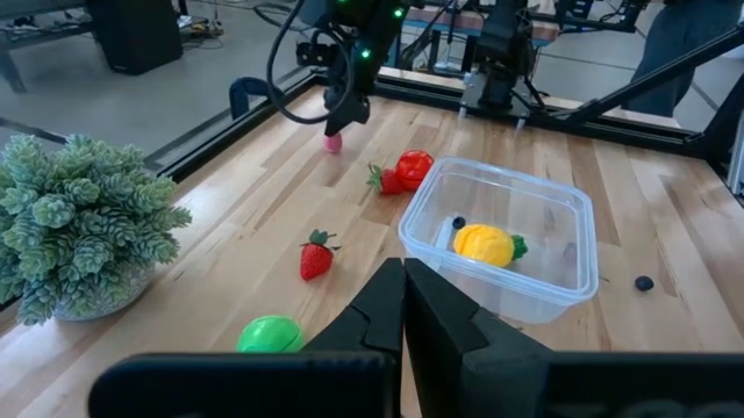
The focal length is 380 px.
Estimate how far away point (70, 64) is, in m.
3.189
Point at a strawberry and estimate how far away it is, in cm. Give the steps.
Position in the image: (316, 259)
Edges: (304, 279), (327, 234)
Apparent span = √((327 - 304)² + (279 - 234)²) = 51 px
True span ≈ 5.3 cm
Depth = focal length × true span / apparent span = 380 × 5.3 / 51 = 39.5 cm
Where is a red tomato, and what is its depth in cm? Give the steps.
Position in the image: (416, 161)
Edges: (402, 184), (422, 151)
Apparent span = √((422 - 402)² + (184 - 151)²) = 39 px
True span ≈ 5.0 cm
Depth = focal length × true span / apparent span = 380 × 5.0 / 39 = 48.7 cm
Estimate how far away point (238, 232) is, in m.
0.416
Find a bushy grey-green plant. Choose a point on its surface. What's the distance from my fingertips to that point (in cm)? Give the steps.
Where the fingertips would meet: pixel (410, 278), depth ≈ 11.0 cm
Bushy grey-green plant: pixel (88, 215), depth ≈ 25.6 cm
Forward = object depth - fingertip depth = 25.6 - 11.0 = 14.6 cm
Right of the fingertips ≈ -20.7 cm
Down from the fingertips ≈ -1.7 cm
Distance = √(forward² + right² + down²) = √(14.6² + (-20.7)² + (-1.7)²) = 25.4 cm
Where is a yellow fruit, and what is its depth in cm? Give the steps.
Position in the image: (484, 244)
Edges: (457, 234), (522, 255)
Apparent span = √((522 - 457)² + (255 - 234)²) = 68 px
True span ≈ 7.3 cm
Depth = focal length × true span / apparent span = 380 × 7.3 / 68 = 40.8 cm
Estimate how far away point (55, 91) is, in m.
2.754
